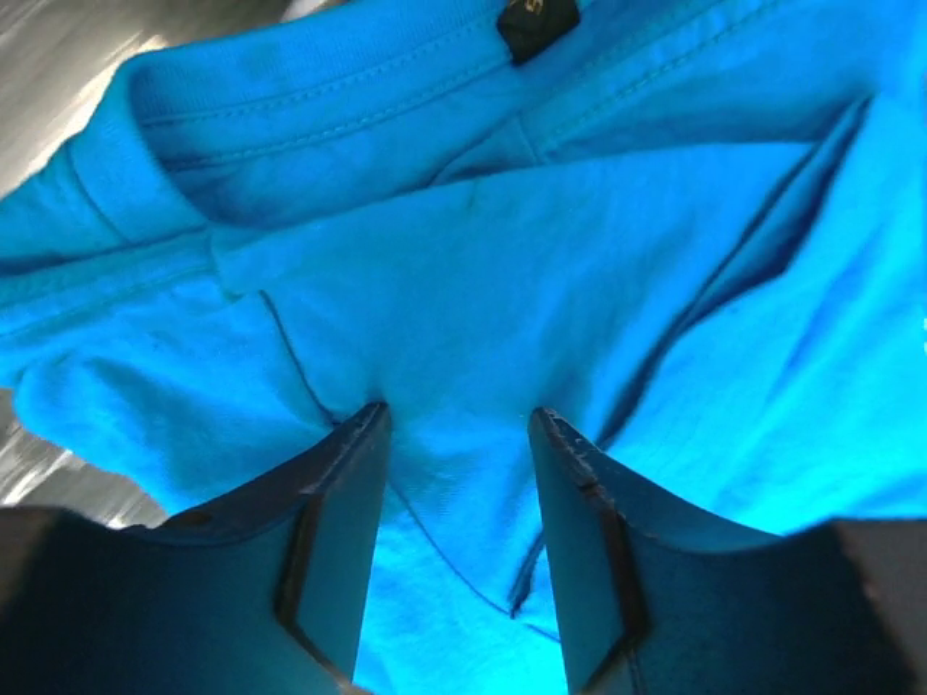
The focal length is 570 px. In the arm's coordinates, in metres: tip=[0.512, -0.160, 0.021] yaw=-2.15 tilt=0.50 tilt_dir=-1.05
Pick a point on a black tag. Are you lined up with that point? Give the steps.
Black tag: pixel (536, 22)
Where the gripper would land: (458, 425)
Offset right in the picture ~ 0.017 m
Offset up in the picture ~ 0.094 m
Picture right, in the arm's axes = (cos(yaw), sin(yaw)) = (cos(-2.15), sin(-2.15)) = (-0.547, -0.837)
Picture up, in the arm's axes = (-sin(yaw), cos(yaw)) = (0.837, -0.547)
Move = offset right * picture right + offset up * picture up = 0.017 * (-0.547, -0.837) + 0.094 * (0.837, -0.547) = (0.069, -0.066) m
New position = tip + move = (0.512, -0.160) + (0.069, -0.066) = (0.581, -0.226) m
Length of the move = sqrt(0.069**2 + (-0.066)**2) = 0.095 m
Lined up (within 0.02 m)? 0.095 >= 0.02, so no
